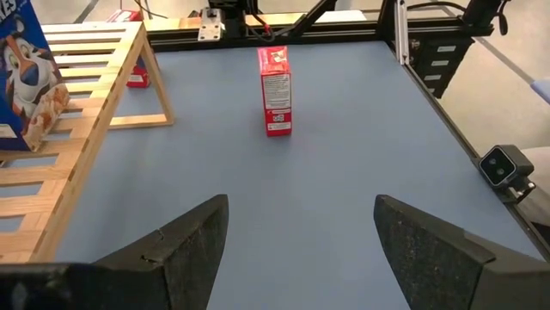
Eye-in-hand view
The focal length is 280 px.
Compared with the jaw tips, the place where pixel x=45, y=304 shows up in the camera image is lower.
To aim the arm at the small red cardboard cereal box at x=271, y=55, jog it 1.9cm to the left and 5.7cm up.
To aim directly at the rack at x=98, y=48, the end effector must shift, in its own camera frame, up.
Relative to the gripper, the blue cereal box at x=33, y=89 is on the left.
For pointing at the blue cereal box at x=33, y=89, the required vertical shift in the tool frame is up.
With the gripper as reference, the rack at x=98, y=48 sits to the left.
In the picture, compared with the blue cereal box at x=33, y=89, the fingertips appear lower.
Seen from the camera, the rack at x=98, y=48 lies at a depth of 31.7cm.
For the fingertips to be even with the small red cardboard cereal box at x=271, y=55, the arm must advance 32.0cm.
